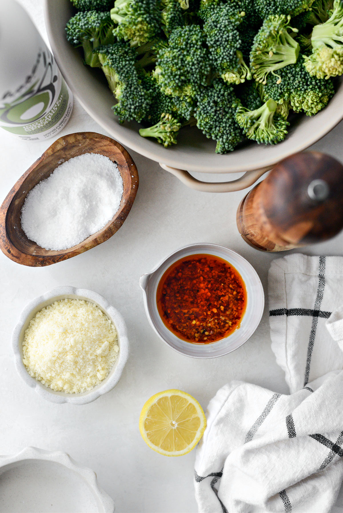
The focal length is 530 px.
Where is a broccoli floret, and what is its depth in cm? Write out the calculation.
Pixel: (226, 43)
Edges: (220, 5), (233, 82)
Span in the image = sqrt((233 - 220)**2 + (82 - 5)**2) = 78 px
Real span ~ 5.4 cm
Distance from the camera = focal length * real span / span in the image = 530 * 5.4 / 78 = 36.7 cm
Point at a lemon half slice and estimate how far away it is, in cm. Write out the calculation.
Pixel: (171, 422)
Edges: (166, 455), (177, 390)
Span in the image = sqrt((177 - 166)**2 + (455 - 390)**2) = 66 px
Real span ~ 5.8 cm
Distance from the camera = focal length * real span / span in the image = 530 * 5.8 / 66 = 46.6 cm
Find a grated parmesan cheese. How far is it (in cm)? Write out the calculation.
Pixel: (70, 346)
Edges: (25, 365), (114, 327)
Span in the image = sqrt((114 - 25)**2 + (365 - 327)**2) = 97 px
Real span ~ 8.3 cm
Distance from the camera = focal length * real span / span in the image = 530 * 8.3 / 97 = 45.4 cm
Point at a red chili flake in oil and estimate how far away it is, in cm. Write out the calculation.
Pixel: (201, 298)
Edges: (157, 288), (245, 309)
Span in the image = sqrt((245 - 157)**2 + (309 - 288)**2) = 90 px
Real span ~ 8.0 cm
Distance from the camera = focal length * real span / span in the image = 530 * 8.0 / 90 = 47.1 cm
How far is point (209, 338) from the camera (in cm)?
47.2
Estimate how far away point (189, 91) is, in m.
0.376
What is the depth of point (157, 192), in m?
0.480
